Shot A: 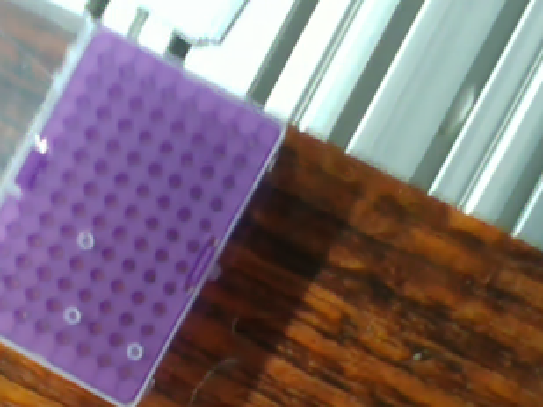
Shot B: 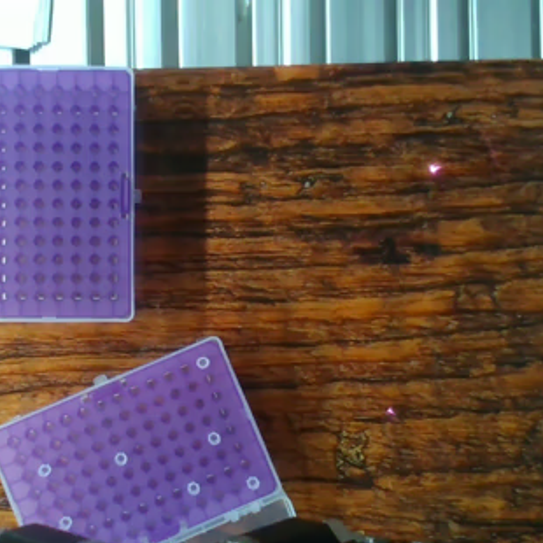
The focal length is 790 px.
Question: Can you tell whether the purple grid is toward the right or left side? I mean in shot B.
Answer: left

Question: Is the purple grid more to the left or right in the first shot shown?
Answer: left

